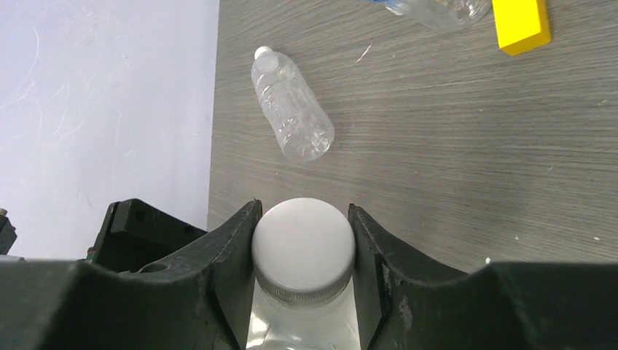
Sorting by position in the frame with the highest in the image listed first, which of the white round screw cap @ (303, 235) or the bottle @ (301, 124) comes first?
A: the white round screw cap
B: the bottle
B

When handing tools across in bottom-to-top image order, which of the bottle @ (301, 124) or the white round screw cap @ (303, 235) passes over last?
A: the white round screw cap
B: the bottle
B

